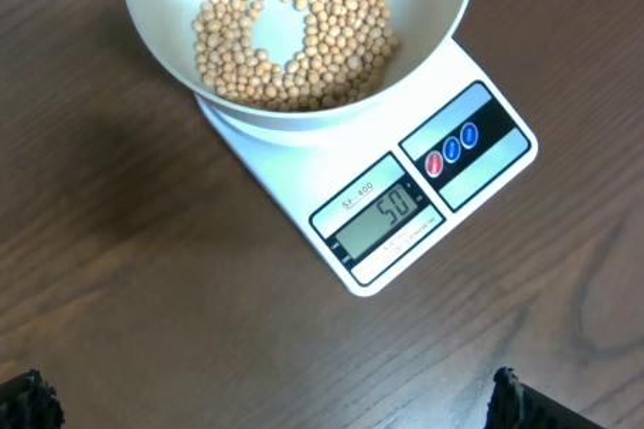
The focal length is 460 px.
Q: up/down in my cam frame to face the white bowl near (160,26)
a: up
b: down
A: a
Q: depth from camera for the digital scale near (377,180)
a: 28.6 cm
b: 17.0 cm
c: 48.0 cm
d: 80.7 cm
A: a
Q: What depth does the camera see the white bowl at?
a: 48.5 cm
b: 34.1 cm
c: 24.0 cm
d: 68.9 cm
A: c
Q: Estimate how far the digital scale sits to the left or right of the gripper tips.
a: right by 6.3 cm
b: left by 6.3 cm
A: a
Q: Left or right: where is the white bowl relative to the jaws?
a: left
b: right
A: a
